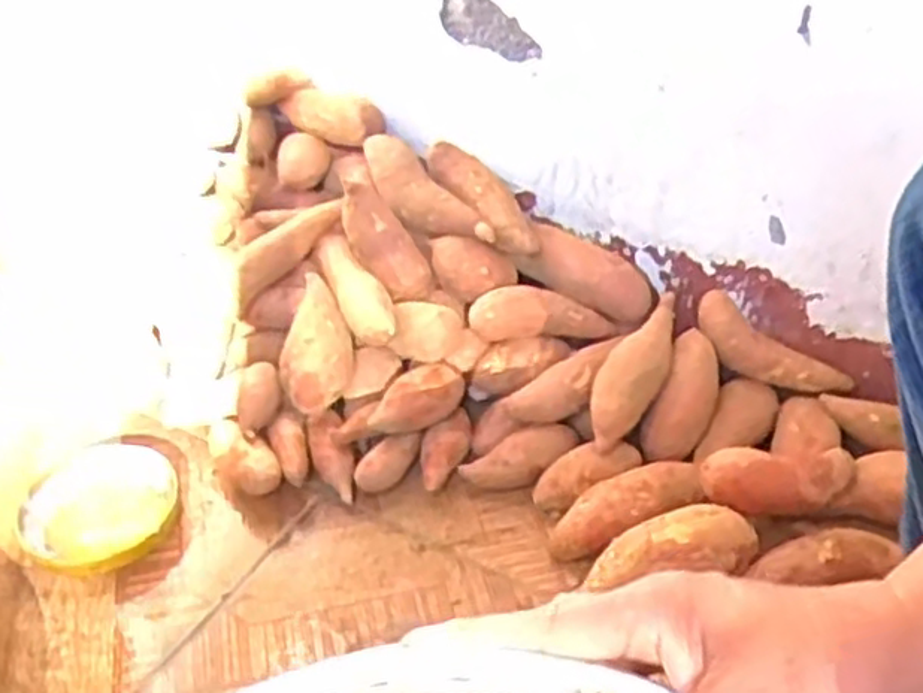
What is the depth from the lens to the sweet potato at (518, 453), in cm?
82.9
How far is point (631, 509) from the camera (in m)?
0.76
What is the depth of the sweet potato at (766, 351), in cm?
85.4
